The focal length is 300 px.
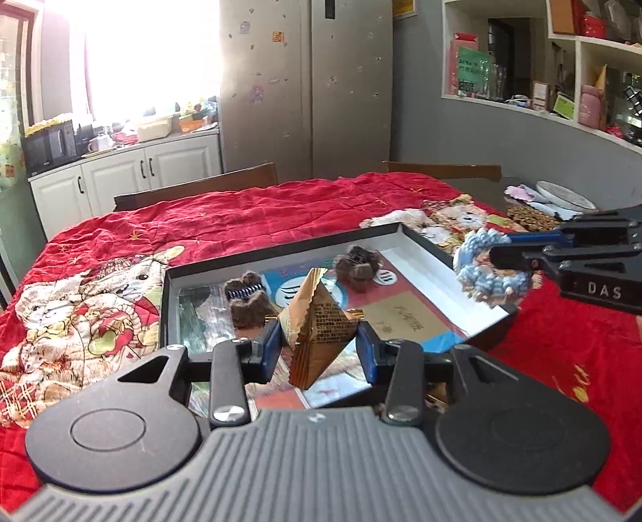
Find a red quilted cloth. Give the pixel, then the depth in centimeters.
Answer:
[240, 217], 51.1 centimeters

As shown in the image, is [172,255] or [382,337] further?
[172,255]

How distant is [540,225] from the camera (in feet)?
1.72

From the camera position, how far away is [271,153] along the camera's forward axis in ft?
4.60

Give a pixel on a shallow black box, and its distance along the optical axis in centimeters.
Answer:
(281, 251), 36.2 centimeters

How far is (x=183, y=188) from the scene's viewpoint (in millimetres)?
749

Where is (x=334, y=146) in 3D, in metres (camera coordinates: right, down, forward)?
(0.084, -0.568, 1.490)

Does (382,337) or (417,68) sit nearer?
(382,337)

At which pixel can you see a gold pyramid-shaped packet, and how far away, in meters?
(317, 325), 0.136 meters

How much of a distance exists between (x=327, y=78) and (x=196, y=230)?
1203 mm

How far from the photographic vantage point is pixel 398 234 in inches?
16.41

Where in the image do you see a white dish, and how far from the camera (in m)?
[561, 195], 0.655 m

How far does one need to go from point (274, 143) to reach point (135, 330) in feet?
4.19

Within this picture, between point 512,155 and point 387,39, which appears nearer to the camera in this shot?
point 512,155

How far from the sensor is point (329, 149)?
1.49 meters

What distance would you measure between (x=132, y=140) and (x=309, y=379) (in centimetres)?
193.4

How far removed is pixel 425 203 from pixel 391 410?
564mm

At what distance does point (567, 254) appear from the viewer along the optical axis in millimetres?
128

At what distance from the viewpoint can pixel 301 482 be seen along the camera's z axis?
0.04 m

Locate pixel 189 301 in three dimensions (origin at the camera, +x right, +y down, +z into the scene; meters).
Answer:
(-0.144, 0.052, 0.311)

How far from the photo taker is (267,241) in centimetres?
44.5
